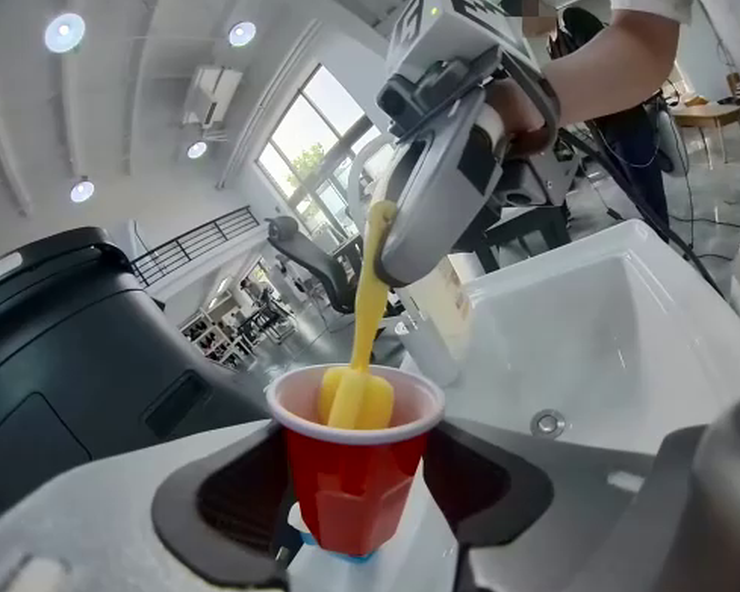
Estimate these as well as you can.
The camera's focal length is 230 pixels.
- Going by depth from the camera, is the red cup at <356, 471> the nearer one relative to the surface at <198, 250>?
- yes
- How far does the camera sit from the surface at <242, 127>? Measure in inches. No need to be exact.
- 164 in
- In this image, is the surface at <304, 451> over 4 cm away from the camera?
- yes
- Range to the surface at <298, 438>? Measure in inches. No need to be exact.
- 3 in
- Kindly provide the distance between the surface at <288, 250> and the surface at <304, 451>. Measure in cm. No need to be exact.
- 136 cm
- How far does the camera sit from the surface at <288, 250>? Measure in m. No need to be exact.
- 1.31 m
